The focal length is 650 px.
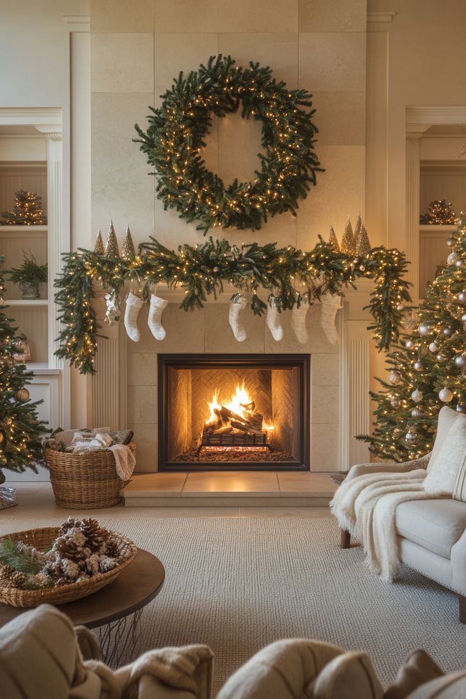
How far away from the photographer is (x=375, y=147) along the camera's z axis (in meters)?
5.18

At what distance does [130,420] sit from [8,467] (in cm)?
106

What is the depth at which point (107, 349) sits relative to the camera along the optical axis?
16.9 ft

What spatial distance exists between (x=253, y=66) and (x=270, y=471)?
310cm

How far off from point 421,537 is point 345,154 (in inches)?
124

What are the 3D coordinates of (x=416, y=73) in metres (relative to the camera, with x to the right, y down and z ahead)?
(1.44, -2.17, 5.16)

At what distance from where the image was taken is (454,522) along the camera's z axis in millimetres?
2785

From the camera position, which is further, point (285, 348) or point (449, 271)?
point (285, 348)

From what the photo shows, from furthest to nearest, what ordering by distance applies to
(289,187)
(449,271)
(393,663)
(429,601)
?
(289,187)
(449,271)
(429,601)
(393,663)

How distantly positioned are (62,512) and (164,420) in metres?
1.19

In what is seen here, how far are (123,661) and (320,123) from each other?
13.3 feet

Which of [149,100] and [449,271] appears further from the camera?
[149,100]

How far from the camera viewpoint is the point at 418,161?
211 inches

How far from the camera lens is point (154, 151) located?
4.84 m

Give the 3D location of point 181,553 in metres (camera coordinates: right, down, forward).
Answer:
(-0.28, 1.11, 3.55)

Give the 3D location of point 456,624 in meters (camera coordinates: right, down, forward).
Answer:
(0.92, 1.13, 2.70)

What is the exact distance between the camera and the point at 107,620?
210cm

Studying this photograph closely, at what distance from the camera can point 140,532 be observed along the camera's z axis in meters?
3.92

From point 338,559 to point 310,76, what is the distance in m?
3.55

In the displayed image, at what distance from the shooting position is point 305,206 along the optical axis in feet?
16.5

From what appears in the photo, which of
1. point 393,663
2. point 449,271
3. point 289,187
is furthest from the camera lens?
point 289,187

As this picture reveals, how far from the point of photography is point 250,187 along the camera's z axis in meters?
4.85

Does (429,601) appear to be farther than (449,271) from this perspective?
No
